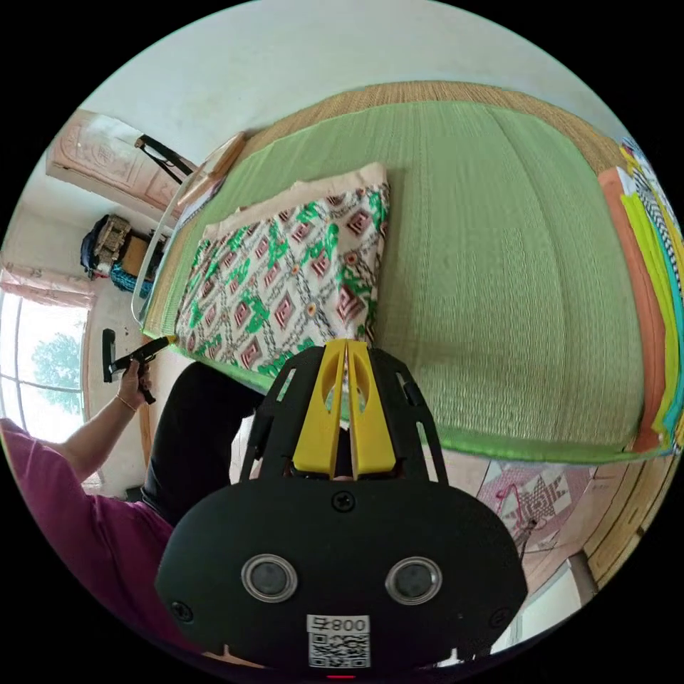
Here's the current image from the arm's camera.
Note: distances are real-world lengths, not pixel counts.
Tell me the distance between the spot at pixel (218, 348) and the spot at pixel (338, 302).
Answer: 271 millimetres
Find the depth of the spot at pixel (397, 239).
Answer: 236 millimetres
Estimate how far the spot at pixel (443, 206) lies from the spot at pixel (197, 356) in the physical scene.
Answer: 546 millimetres
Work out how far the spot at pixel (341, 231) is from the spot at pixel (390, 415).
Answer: 259 millimetres
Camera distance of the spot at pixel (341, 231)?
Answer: 252 millimetres
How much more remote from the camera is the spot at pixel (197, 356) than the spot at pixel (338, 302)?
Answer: 149 millimetres
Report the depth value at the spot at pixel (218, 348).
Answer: 343 millimetres
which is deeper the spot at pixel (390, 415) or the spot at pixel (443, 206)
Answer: The spot at pixel (443, 206)
